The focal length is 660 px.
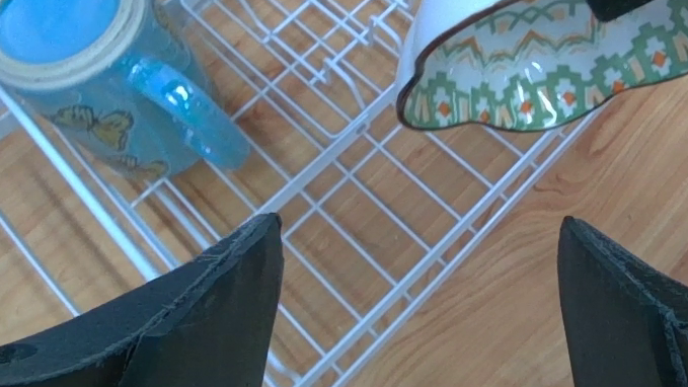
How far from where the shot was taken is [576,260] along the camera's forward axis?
12.7cm

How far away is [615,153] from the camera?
414 mm

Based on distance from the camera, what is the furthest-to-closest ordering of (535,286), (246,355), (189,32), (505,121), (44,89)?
(189,32), (535,286), (44,89), (505,121), (246,355)

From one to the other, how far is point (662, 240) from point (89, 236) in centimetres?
37.4

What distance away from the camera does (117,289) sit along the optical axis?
1.474ft

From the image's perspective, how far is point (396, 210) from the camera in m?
0.43

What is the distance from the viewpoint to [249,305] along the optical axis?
12.4cm

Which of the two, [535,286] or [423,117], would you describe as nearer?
[423,117]

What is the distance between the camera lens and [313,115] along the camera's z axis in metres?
0.46

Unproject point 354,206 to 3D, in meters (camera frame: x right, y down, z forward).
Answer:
(0.008, 0.008, 0.433)

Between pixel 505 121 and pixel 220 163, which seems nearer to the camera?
pixel 505 121

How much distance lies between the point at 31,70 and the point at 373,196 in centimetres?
20.7

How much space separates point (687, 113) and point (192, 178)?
33.6 centimetres

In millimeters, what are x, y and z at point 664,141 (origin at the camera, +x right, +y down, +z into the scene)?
(211, -34, 410)

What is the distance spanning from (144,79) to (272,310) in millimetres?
217

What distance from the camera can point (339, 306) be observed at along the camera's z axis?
0.41 metres

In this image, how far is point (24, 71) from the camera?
0.32 meters

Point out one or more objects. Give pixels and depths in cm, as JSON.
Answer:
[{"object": "small patterned bowl", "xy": [556, 51], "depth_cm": 15.5}]
